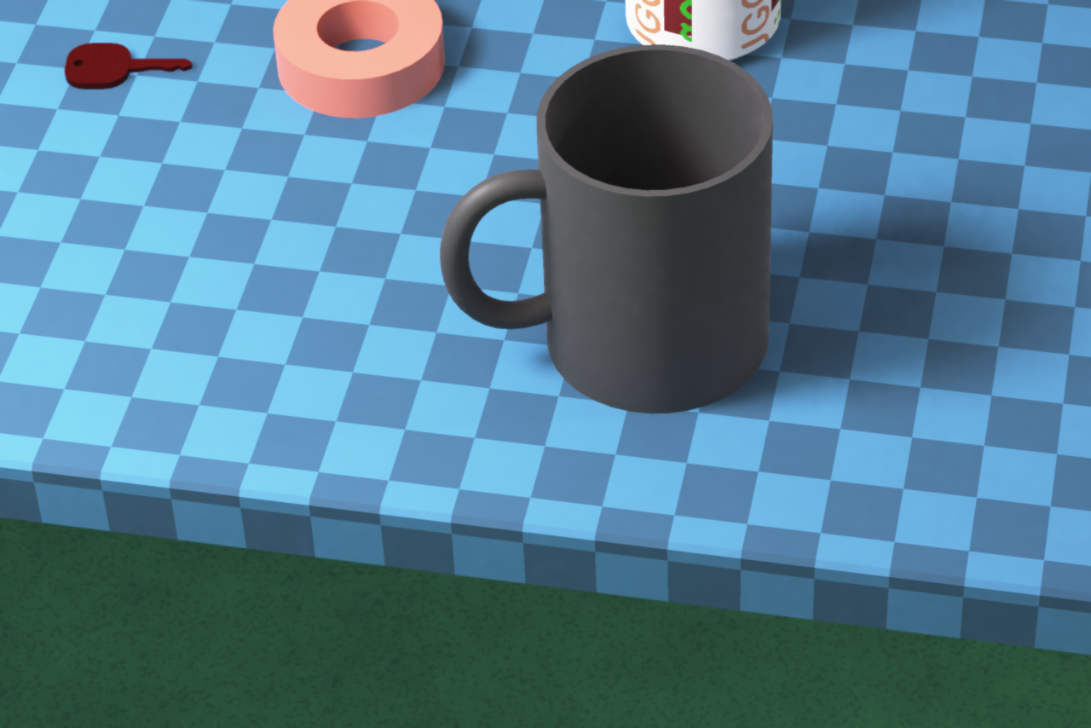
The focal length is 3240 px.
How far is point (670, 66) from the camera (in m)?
1.111
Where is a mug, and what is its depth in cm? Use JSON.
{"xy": [637, 257], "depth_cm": 107.1}
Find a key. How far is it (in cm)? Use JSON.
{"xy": [112, 66], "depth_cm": 126.5}
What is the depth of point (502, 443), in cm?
111.4
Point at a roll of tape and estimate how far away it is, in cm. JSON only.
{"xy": [361, 72], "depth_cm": 123.2}
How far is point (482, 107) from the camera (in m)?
1.244
